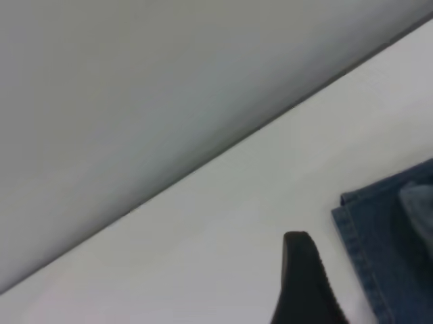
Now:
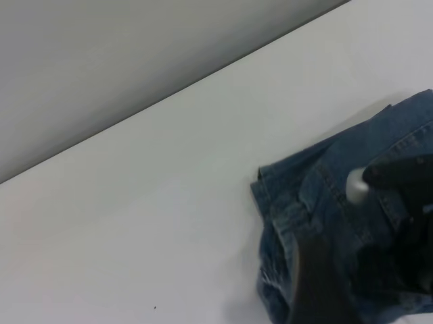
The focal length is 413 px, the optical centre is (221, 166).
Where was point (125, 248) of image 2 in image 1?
[204, 308]
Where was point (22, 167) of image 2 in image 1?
[98, 227]
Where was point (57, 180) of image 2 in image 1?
[131, 239]
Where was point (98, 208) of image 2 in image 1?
[173, 265]
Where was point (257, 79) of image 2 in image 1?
[326, 112]
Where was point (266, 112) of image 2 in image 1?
[342, 147]
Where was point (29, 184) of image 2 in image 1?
[105, 245]
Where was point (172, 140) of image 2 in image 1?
[241, 187]
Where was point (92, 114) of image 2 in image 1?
[159, 168]
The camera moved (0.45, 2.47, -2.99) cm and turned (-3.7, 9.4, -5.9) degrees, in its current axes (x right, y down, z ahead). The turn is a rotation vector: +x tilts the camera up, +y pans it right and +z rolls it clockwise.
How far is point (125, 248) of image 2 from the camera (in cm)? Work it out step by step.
In image 1: (204, 308)
Lens distortion: small
Corrected for the turn = (204, 308) rotated by (3.7, -9.4, 5.9) degrees = (123, 276)
Disparity in y = 276 - 248 = 28 px
Pixels from centre = 276 - 166 = 110 px
Depth = (focal length · move down - pixels from centre · move ahead) / disparity = (413 · 2.47 - 110 · (-2.99)) / 28 = (1020.11 - (-328.9)) / 28 = 1349.01 / 28 = 48.2 cm
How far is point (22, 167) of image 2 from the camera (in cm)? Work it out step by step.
In image 1: (98, 227)
Lens distortion: small
Corrected for the turn = (98, 227) rotated by (3.7, -9.4, 5.9) degrees = (16, 186)
Disparity in y = 186 - 167 = 19 px
Pixels from centre = 186 - 166 = 20 px
Depth = (focal length · move down - pixels from centre · move ahead) / disparity = (413 · 2.47 - 20 · (-2.99)) / 19 = (1020.11 - (-59.8)) / 19 = 1079.91 / 19 = 56.8 cm
